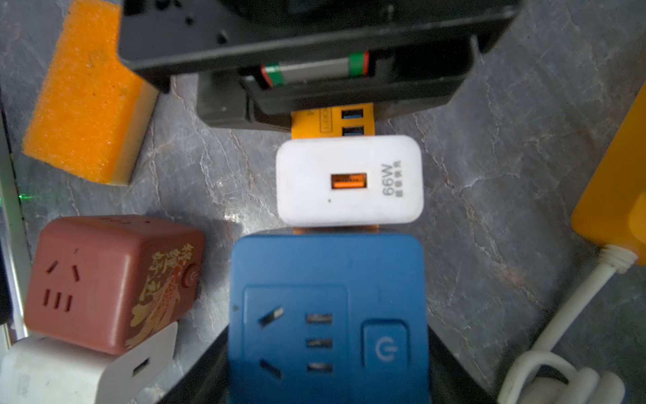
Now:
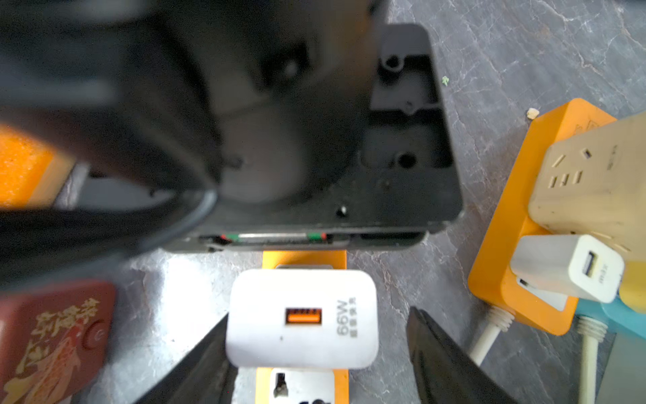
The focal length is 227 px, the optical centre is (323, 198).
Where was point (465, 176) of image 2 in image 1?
[575, 94]
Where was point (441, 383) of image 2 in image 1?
on the gripper
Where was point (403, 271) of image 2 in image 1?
[489, 206]
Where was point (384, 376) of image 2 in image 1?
[465, 313]
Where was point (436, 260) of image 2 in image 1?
[531, 195]
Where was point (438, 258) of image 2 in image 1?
[534, 192]
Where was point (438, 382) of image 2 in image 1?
on the gripper
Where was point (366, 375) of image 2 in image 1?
[445, 310]
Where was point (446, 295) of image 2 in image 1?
[540, 230]
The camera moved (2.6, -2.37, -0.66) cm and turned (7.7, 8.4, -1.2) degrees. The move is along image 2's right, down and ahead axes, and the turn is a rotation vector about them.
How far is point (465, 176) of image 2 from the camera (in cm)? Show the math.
Match in image 1: (575, 94)
Lens distortion: small, but non-square pixels can throw off triangulation
Estimated depth ≈ 18.3 cm
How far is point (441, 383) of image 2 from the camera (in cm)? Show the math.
Match in image 1: it moves with the camera, so can't triangulate
Estimated depth ≈ 6.8 cm
